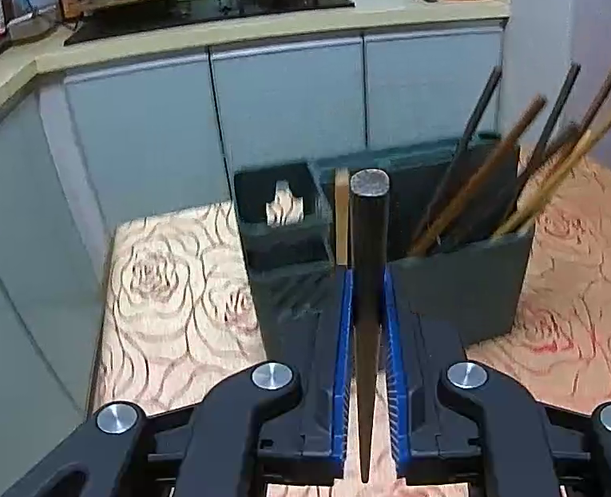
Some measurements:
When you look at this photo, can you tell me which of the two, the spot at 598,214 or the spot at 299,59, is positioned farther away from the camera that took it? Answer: spot at 299,59
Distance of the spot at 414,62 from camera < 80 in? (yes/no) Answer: yes
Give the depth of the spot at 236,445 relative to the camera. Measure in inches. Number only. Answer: 2.8
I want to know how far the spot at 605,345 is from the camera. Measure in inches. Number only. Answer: 14.7
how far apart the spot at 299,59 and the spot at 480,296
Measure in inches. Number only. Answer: 34.7
